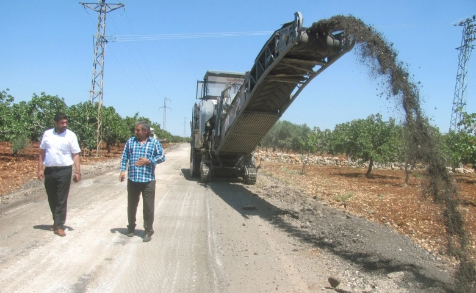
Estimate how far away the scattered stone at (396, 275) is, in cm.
444.9
